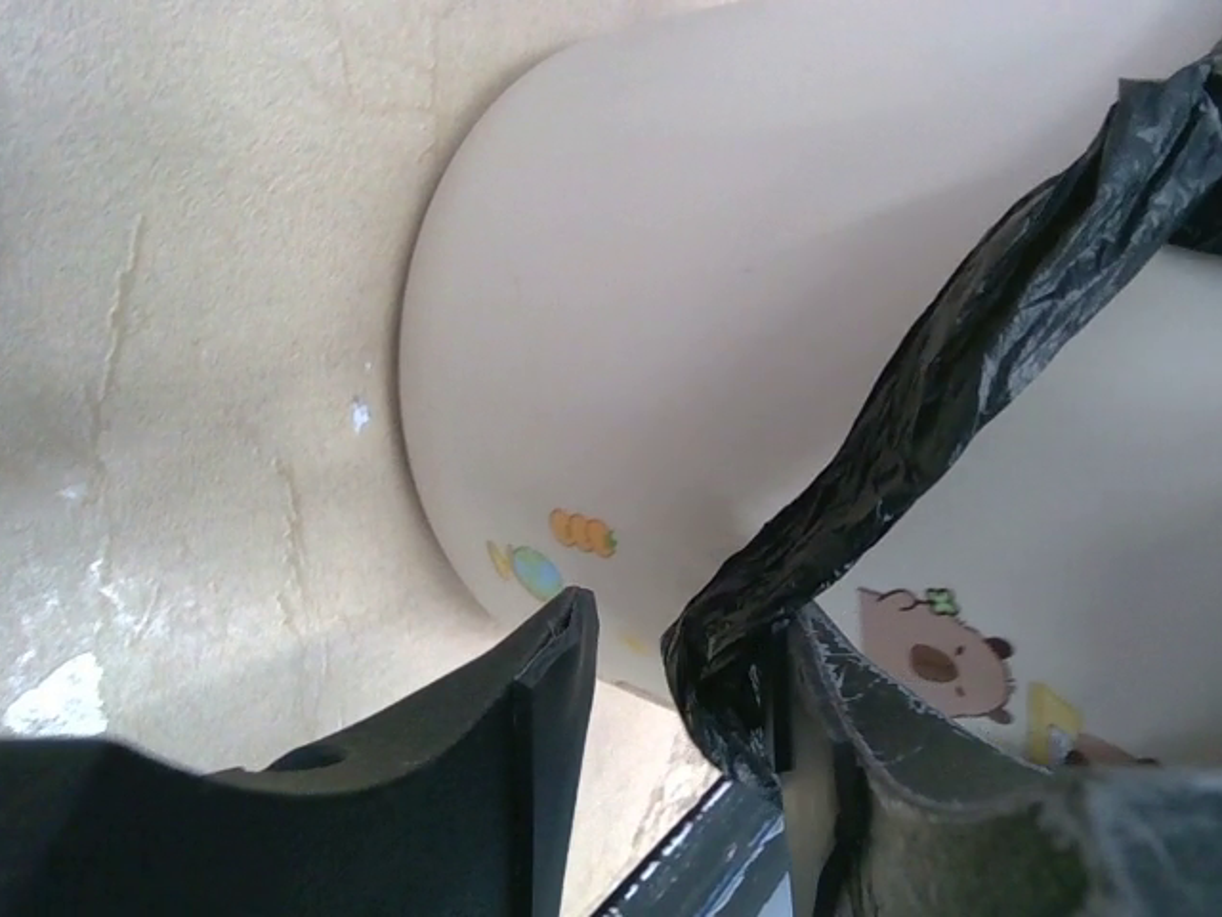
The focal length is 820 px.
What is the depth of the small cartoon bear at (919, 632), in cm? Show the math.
True size ≈ 3.2 cm
Edge pixels: (862, 589), (1008, 699)
Size in pixels = √((1008 - 862)² + (699 - 589)²) = 183 px
Distance = focal length · true size / size in pixels = 820 · 3.2 / 183 = 14.3 cm
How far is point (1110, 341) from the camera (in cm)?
12.9
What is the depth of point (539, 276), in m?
0.185
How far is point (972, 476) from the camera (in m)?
0.138
